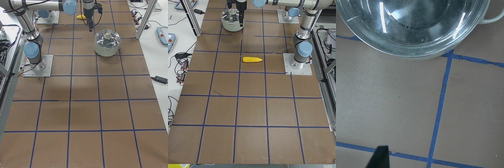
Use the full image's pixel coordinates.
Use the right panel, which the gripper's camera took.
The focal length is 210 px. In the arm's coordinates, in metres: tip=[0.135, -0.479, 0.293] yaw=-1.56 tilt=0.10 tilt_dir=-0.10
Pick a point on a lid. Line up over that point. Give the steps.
Lid: pixel (408, 11)
Where the gripper would land: (440, 99)
Error right in the picture ≈ -0.059 m
Error up in the picture ≈ 0.181 m
Picture right, in the arm's axes = (cos(yaw), sin(yaw)) = (cos(-1.56), sin(-1.56)) = (0.011, -1.000)
Picture up, in the arm's axes = (-sin(yaw), cos(yaw)) = (1.000, 0.011)
Move = error right * picture right + error up * picture up = -0.059 * (0.011, -1.000) + 0.181 * (1.000, 0.011) = (0.180, 0.061) m
New position = tip + move = (0.135, -0.479) + (0.180, 0.061) = (0.315, -0.418) m
Distance to move = sqrt(0.180^2 + 0.061^2) = 0.190 m
Lined up already (within 0.02 m)? 0.190 >= 0.02, so no
